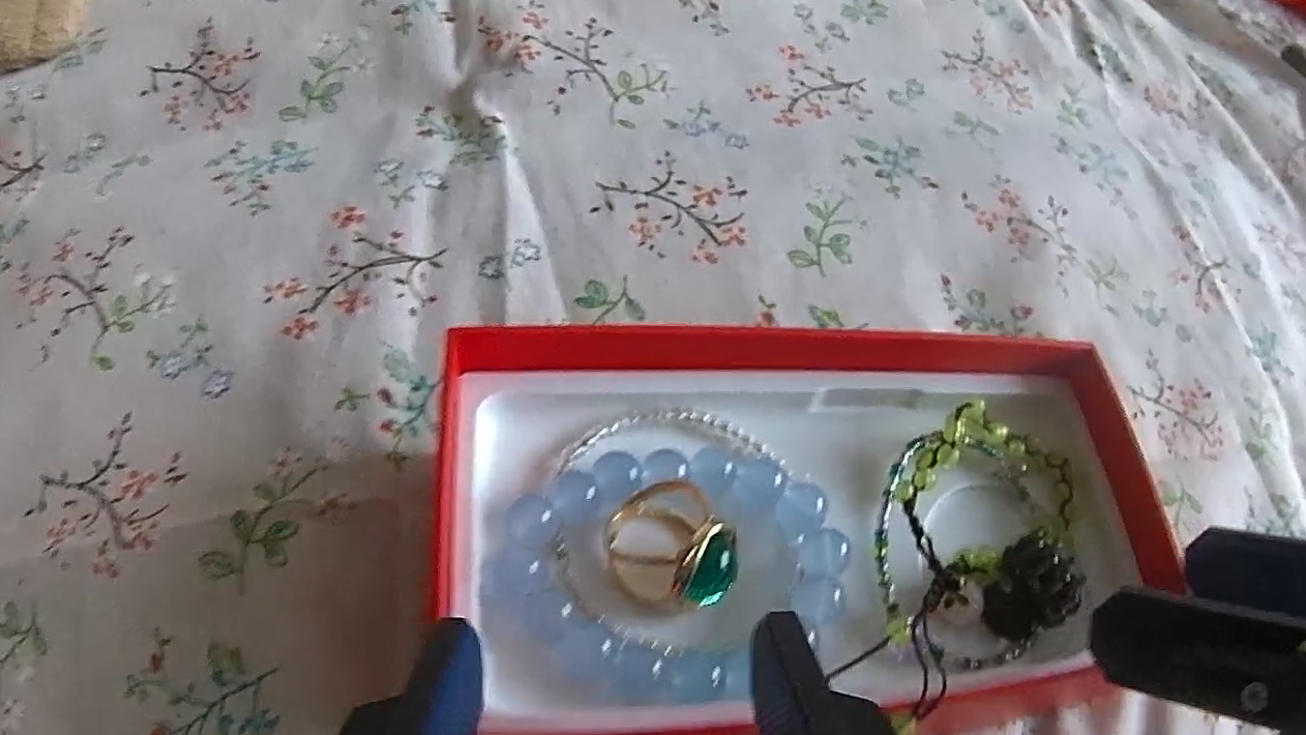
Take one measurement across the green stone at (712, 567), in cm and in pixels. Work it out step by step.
True size: about 1.6 cm
Edges: (685, 600), (736, 540)
Size in the image = sqrt((736 - 685)^2 + (600 - 540)^2) = 79 px
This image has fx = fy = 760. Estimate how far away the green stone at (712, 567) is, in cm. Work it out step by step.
Depth = focal length * true size / size in the image = 760 * 1.6 / 79 = 15.4 cm
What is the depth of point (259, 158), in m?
0.260
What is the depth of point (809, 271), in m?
0.262
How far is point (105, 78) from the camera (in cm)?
26.3
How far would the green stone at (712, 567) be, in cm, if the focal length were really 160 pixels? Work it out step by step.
Depth = focal length * true size / size in the image = 160 * 1.6 / 79 = 3.2 cm
